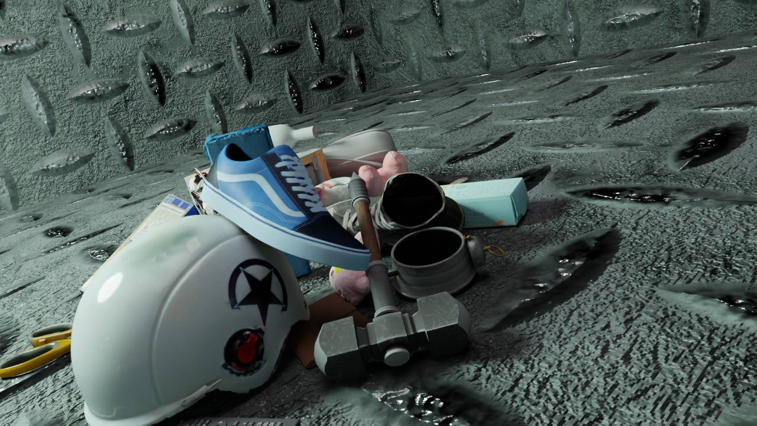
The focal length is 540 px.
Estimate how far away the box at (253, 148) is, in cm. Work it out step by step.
Opposite edges: (252, 126), (298, 277)
Actual span across the line of sight ≈ 22.3 cm
Span in the image = sqrt((298 - 252)^2 + (277 - 126)^2) = 158 px
Distance from the camera = focal length * actual span / span in the image = 540 * 22.3 / 158 = 76.2 cm
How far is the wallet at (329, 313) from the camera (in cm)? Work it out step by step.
Opposite edges: (290, 348), (348, 302)
Actual span across the line of sight ≈ 8.5 cm
Span in the image = sqrt((348 - 290)^2 + (348 - 302)^2) = 74 px
Distance from the camera = focal length * actual span / span in the image = 540 * 8.5 / 74 = 62.0 cm
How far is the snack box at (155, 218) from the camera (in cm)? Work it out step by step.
Opposite edges: (79, 289), (195, 209)
Actual span across the line of sight ≈ 22.5 cm
Span in the image = sqrt((195 - 79)^2 + (289 - 209)^2) = 141 px
Distance from the camera = focal length * actual span / span in the image = 540 * 22.5 / 141 = 86.2 cm
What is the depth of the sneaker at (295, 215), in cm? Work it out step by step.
Opposite edges: (217, 156), (369, 260)
Actual span across the line of sight ≈ 20.2 cm
Span in the image = sqrt((369 - 217)^2 + (260 - 156)^2) = 184 px
Distance from the camera = focal length * actual span / span in the image = 540 * 20.2 / 184 = 59.3 cm
